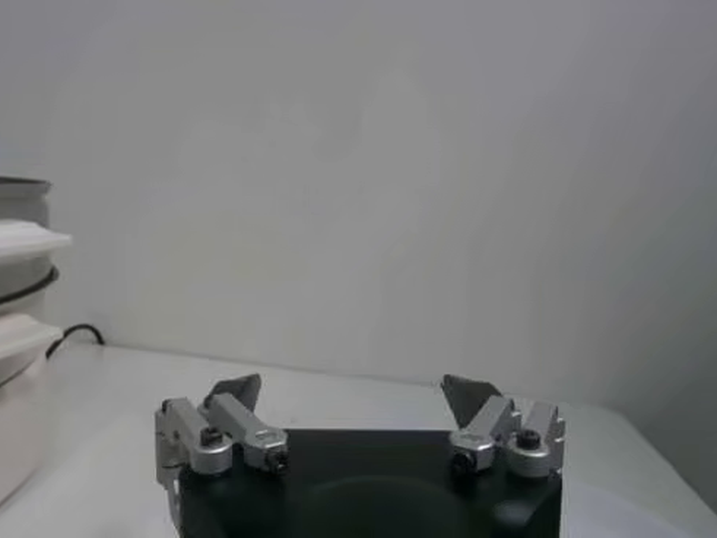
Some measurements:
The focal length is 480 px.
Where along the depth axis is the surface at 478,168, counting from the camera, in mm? 535 mm.
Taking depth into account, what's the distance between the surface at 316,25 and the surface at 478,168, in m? 0.240 m.
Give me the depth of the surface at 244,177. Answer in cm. 56.7 cm.
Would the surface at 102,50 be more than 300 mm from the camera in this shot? Yes.
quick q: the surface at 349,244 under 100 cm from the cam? Yes.
